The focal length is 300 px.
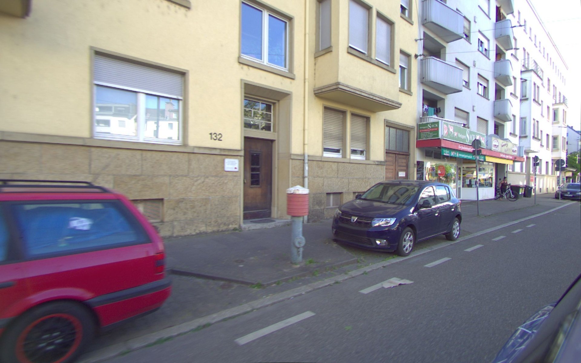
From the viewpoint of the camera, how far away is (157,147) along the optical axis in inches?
255

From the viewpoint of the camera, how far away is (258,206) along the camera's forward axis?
354 inches

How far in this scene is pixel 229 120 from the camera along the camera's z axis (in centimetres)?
769

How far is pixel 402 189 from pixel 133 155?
19.7ft

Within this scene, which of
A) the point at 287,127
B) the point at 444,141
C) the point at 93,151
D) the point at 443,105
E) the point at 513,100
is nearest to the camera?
the point at 93,151

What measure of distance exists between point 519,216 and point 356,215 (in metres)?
10.6

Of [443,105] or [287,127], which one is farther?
[443,105]

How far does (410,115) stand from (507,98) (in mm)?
12929

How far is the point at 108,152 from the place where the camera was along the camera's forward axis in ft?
19.4

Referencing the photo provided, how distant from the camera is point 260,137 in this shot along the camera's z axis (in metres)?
9.00

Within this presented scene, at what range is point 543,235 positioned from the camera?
27.7 ft

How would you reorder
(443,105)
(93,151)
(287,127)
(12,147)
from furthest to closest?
(443,105), (287,127), (93,151), (12,147)

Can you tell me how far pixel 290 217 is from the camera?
8.98 m

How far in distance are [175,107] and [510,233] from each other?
384 inches

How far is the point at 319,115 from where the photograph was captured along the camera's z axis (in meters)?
9.82

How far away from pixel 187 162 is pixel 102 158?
5.59 ft

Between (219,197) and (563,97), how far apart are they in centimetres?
5336

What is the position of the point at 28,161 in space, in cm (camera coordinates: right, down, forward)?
(-440, -27, 513)

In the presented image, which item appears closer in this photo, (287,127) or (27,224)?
(27,224)

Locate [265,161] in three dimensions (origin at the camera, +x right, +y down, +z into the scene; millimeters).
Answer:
(-639, -502, 9151)

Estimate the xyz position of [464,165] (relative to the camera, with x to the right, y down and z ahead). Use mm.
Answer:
(11829, -839, 19970)

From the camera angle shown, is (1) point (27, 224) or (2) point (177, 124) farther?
(2) point (177, 124)

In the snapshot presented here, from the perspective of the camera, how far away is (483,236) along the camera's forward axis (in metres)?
8.34
